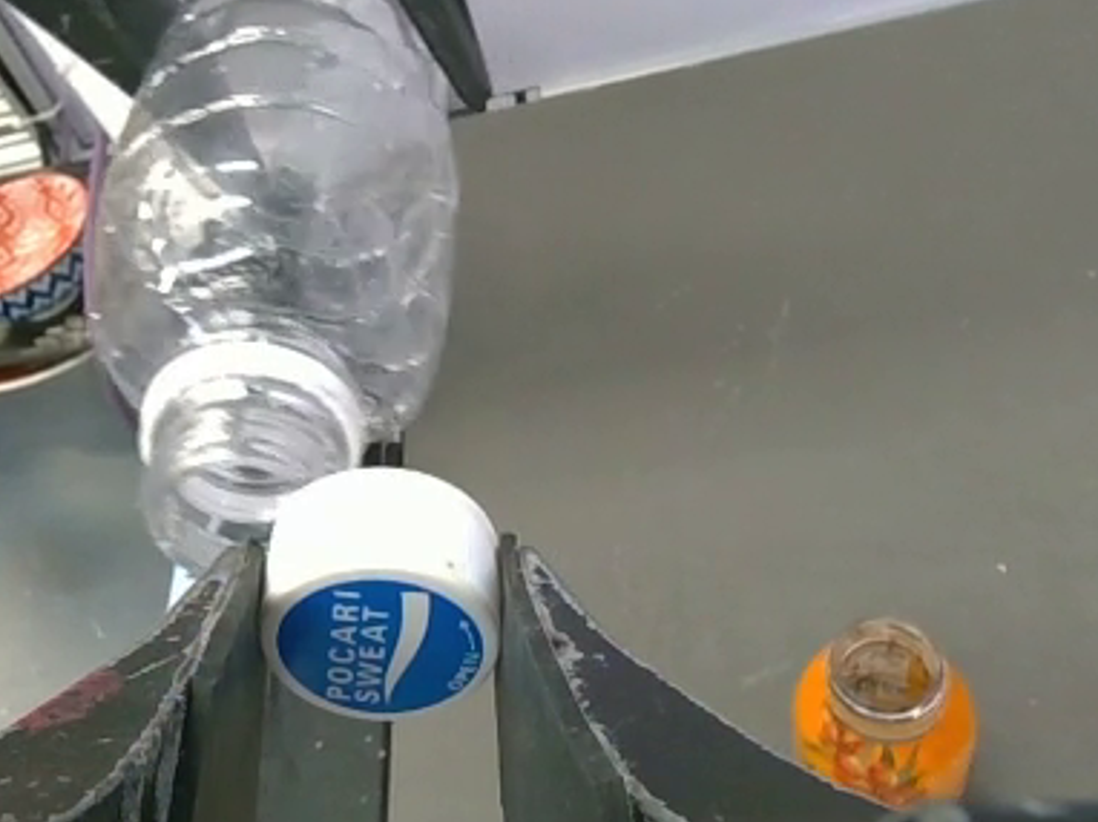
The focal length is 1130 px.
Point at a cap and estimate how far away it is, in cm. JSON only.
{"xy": [383, 619], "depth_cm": 13.1}
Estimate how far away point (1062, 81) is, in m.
0.665
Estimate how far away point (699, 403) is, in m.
0.602
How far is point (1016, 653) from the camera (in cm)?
47.8
